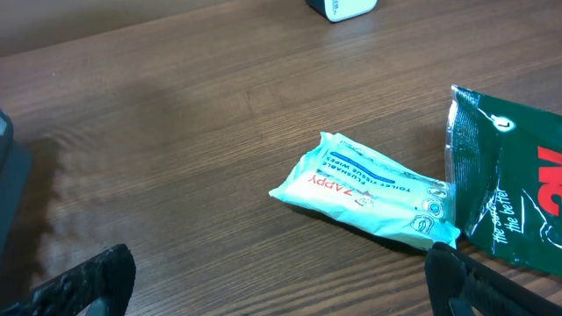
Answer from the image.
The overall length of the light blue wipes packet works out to 10.4 centimeters.
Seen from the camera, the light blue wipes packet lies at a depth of 19.4 centimeters.
